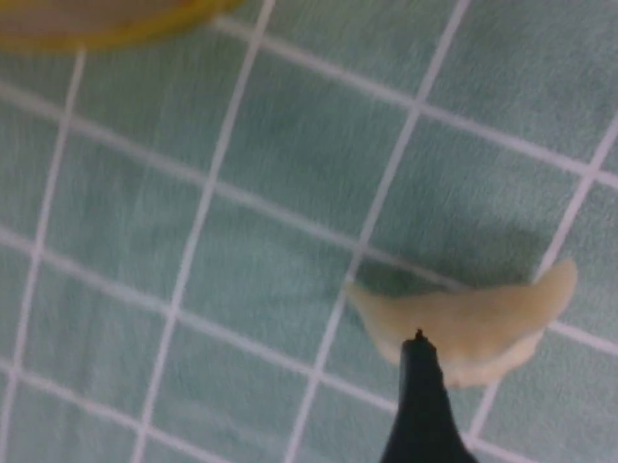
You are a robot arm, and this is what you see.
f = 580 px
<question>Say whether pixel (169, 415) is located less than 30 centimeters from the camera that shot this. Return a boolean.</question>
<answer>true</answer>
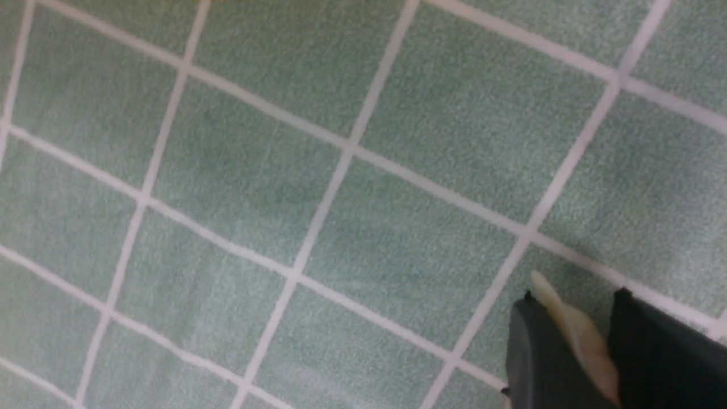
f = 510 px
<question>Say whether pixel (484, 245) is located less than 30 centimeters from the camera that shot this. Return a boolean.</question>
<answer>true</answer>
